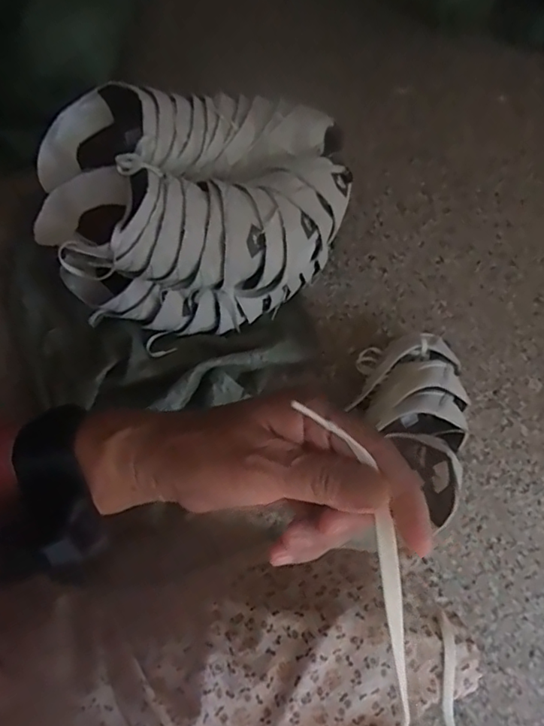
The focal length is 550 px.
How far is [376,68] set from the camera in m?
1.430

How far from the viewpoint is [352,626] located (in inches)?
14.89

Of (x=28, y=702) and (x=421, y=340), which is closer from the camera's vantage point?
(x=28, y=702)

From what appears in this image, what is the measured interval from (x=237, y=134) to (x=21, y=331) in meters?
0.526

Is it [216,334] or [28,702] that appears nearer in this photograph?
[28,702]

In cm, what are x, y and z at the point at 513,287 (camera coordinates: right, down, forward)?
(46.4, -14.5, 104.9)

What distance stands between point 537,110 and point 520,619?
44.64 inches

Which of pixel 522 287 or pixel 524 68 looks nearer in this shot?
pixel 522 287

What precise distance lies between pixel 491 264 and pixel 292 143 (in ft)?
1.550

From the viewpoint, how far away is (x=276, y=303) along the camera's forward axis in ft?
3.094

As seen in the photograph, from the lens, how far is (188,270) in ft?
2.586

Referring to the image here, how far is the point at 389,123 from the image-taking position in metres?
1.272

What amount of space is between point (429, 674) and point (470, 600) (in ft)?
1.522

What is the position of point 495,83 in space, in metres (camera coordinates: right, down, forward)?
(0.559, -0.697, 1.365)

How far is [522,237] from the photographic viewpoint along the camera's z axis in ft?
3.643

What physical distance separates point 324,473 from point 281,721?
0.702 feet

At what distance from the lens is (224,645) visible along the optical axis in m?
0.376

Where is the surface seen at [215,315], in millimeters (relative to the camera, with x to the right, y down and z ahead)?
(-95, -80, 911)

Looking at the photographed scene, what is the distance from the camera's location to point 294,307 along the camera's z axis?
986 millimetres

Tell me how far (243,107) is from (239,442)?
0.760m

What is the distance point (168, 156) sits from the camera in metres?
0.828

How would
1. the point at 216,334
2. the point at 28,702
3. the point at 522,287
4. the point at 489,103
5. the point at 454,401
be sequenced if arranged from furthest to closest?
the point at 489,103 > the point at 522,287 > the point at 216,334 > the point at 454,401 > the point at 28,702

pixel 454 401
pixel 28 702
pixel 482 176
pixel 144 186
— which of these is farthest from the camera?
pixel 482 176
